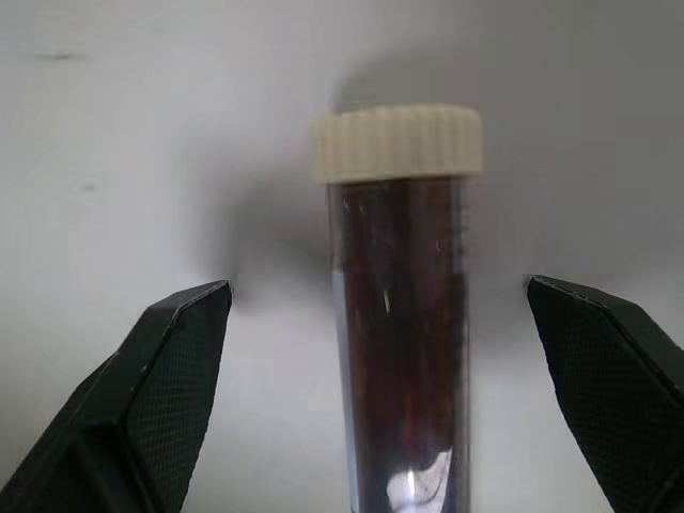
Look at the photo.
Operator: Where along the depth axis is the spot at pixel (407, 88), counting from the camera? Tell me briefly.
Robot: About 8.8 cm from the camera.
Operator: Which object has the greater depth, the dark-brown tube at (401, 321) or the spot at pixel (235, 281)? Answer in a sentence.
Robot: It would be the spot at pixel (235, 281).
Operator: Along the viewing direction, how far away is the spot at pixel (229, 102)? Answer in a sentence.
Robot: I'd estimate 9.3 cm.
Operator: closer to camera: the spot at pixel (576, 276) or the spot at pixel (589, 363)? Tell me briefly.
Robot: The spot at pixel (589, 363).
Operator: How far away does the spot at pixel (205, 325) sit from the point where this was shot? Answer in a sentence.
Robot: Its depth is about 8.2 cm.
